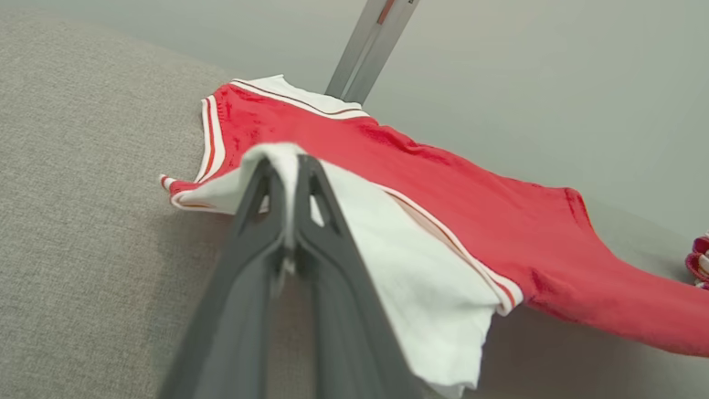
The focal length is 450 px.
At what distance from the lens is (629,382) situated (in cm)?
36.7

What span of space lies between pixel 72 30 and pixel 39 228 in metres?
0.287

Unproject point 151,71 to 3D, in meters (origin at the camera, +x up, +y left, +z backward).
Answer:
(0.123, 0.195, -0.395)

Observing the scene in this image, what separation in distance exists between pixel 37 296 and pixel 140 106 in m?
0.189

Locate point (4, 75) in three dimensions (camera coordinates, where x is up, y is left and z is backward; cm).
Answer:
(9.5, 27.1, -29.5)

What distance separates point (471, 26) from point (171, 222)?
69.0 cm

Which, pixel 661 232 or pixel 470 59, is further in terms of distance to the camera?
pixel 470 59

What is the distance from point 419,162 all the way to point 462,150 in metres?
0.506

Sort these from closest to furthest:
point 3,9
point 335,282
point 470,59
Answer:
1. point 335,282
2. point 3,9
3. point 470,59

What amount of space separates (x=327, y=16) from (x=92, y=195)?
23.74 inches

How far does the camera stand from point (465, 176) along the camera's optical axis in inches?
19.50

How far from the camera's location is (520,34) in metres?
0.811

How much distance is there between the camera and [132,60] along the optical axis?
1.297 feet

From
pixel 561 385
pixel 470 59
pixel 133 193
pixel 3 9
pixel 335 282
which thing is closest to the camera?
pixel 335 282

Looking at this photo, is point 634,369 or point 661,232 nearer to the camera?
point 634,369

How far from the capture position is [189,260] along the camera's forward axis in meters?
0.256

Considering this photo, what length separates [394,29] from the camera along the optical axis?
77.7 centimetres

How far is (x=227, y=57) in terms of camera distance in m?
0.769

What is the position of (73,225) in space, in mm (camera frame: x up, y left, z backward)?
(-16, 158, -233)

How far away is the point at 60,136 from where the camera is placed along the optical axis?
274mm

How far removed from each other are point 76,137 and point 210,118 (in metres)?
0.111

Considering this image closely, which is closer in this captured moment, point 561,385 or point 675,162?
point 561,385

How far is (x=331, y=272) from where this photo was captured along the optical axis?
0.076 m
